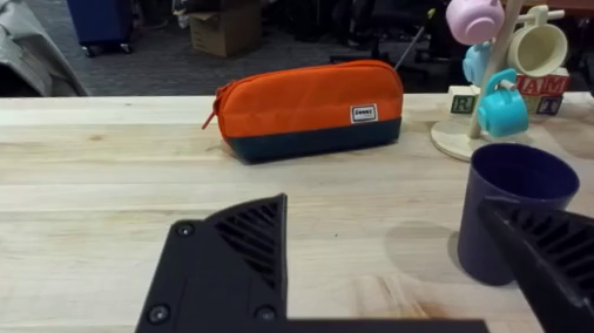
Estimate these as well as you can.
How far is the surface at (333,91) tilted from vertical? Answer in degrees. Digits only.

18

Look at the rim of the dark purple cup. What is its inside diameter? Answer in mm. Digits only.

68

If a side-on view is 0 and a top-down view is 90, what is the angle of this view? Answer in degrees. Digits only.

35

